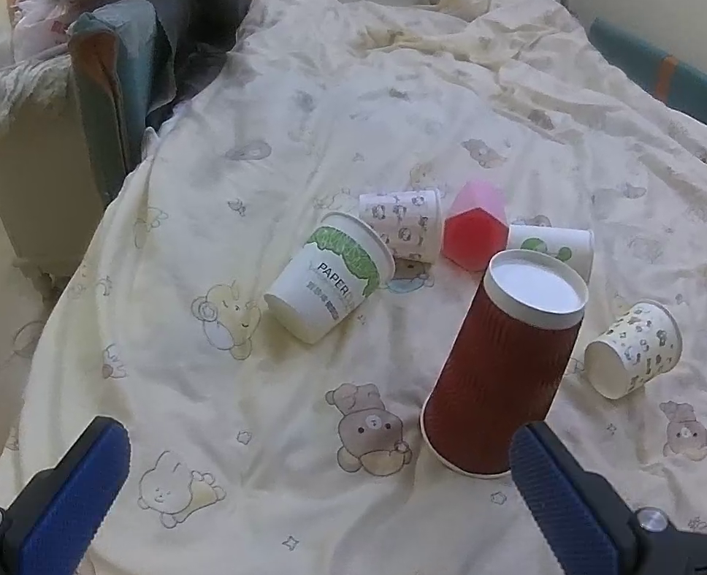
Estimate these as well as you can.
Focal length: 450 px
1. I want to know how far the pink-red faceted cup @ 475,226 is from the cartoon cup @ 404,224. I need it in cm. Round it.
7 cm
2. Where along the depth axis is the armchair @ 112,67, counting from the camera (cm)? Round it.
44 cm
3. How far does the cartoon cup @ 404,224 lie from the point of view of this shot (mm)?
382 mm
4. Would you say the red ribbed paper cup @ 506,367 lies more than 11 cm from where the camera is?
yes
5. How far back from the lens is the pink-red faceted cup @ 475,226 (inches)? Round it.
16 in
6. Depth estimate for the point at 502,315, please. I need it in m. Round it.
0.22 m
